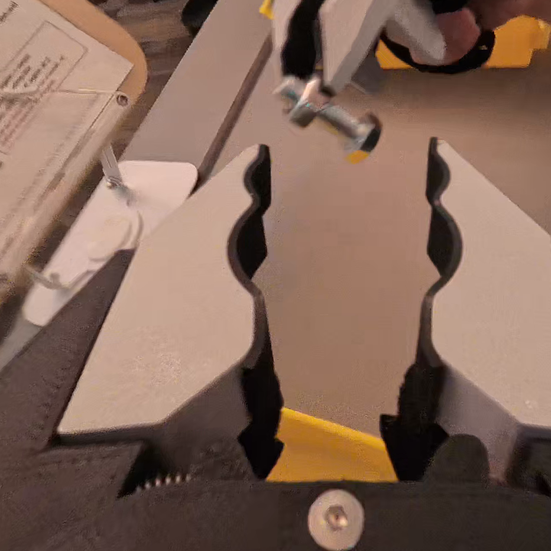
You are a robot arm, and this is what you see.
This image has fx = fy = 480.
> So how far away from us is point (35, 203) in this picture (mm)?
445 millimetres.
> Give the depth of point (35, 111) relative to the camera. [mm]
444 millimetres.
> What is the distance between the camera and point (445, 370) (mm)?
70 millimetres.
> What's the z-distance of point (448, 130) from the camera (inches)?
16.9 inches.
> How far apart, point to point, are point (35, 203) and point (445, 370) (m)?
0.446 metres.
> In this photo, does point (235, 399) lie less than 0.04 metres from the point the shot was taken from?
No.
